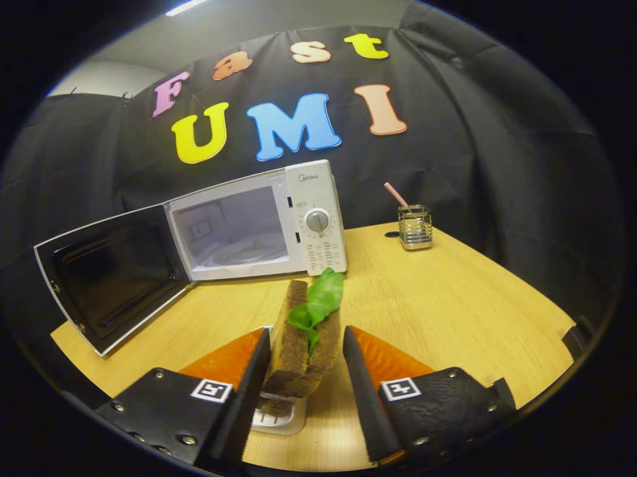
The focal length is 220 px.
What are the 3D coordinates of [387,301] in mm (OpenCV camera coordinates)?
(103, 105, 299)

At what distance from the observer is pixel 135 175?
791 millimetres

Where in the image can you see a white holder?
(277, 423)

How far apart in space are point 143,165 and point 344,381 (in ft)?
4.118

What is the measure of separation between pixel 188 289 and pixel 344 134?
765 millimetres

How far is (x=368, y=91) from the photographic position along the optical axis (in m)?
0.653

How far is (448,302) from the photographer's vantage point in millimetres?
257

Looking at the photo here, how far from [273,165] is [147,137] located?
2.560ft

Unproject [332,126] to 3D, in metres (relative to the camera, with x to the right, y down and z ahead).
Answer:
(0.058, -0.480, 0.706)

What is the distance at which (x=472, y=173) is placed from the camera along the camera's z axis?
62.5 centimetres

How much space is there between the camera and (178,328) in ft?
0.948

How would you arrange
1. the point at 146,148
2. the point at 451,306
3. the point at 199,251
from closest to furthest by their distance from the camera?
the point at 451,306
the point at 199,251
the point at 146,148

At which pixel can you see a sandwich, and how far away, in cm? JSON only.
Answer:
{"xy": [302, 338], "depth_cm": 11.8}

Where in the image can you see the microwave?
(256,222)

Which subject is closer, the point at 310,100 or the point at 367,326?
the point at 367,326

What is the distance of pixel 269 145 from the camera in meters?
0.744

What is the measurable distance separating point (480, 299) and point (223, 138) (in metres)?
0.995

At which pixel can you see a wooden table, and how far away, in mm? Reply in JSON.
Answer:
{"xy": [462, 311], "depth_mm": 228}

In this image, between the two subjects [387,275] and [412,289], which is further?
[387,275]

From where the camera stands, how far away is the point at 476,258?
0.366 meters

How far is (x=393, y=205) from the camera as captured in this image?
757 millimetres
